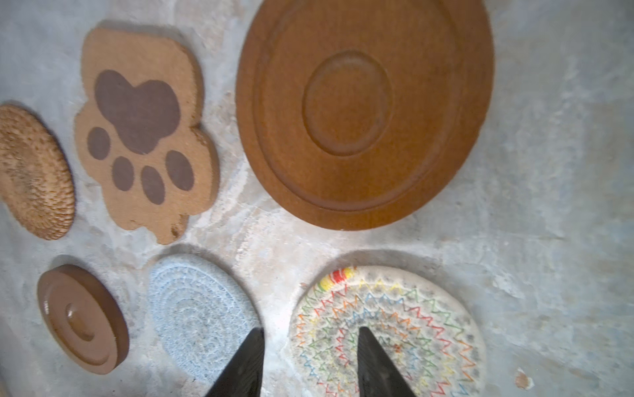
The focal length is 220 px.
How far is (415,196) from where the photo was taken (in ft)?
0.32

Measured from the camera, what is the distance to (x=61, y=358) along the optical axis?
0.886ft

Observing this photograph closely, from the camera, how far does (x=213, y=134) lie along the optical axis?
0.435 ft

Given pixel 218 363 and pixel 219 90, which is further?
pixel 218 363

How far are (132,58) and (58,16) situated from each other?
6.9 centimetres

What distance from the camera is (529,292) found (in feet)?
0.34

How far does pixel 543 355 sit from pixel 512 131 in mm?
102

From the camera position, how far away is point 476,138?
3.48 inches

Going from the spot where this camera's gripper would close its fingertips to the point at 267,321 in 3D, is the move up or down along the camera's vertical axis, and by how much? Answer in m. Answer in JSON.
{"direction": "down", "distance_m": 0.019}

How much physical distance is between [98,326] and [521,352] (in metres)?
0.32

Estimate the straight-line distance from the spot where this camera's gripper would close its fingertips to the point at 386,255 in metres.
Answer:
0.06

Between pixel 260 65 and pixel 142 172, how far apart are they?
0.340 feet

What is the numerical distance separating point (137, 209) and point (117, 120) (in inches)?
2.13

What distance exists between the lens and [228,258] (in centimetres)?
15.2

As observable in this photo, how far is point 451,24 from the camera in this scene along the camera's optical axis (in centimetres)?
8.3

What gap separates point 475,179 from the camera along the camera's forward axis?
0.10 m

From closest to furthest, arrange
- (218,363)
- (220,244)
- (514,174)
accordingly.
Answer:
(514,174), (220,244), (218,363)

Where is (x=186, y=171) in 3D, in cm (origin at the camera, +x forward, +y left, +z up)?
(13.7, 7.4, 2.4)

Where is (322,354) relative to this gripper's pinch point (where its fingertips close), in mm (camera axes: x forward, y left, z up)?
(51, -12, -35)

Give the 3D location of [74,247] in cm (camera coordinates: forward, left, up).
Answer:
(20.1, 20.9, -2.7)

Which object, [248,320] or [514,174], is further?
[248,320]

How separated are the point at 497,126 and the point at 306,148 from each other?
8.1cm

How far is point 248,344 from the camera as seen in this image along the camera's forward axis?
81 millimetres

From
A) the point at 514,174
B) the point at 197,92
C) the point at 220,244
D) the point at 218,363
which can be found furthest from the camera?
the point at 218,363

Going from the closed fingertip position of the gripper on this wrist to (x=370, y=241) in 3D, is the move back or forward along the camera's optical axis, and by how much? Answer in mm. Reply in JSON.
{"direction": "forward", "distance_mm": 26}

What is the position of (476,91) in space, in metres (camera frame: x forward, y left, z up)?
(0.085, -0.066, 0.044)

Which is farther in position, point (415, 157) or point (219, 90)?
point (219, 90)
